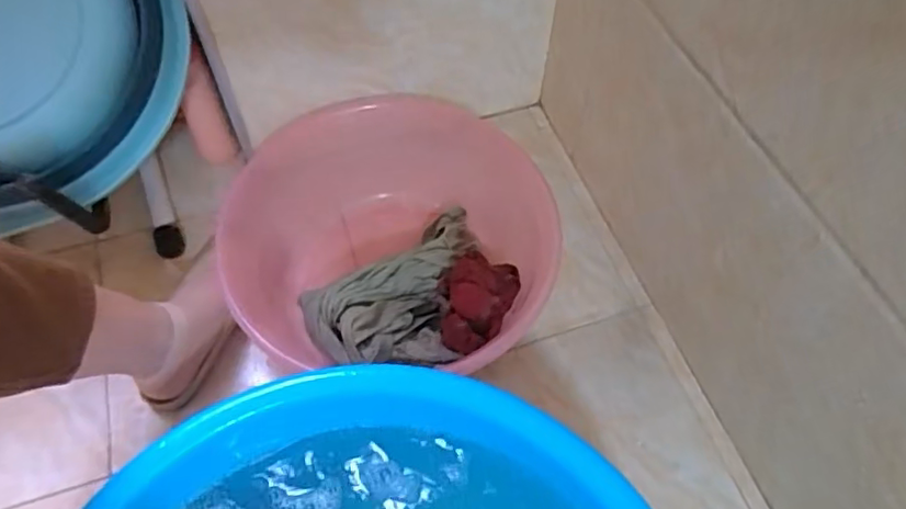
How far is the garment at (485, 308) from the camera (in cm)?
67.6
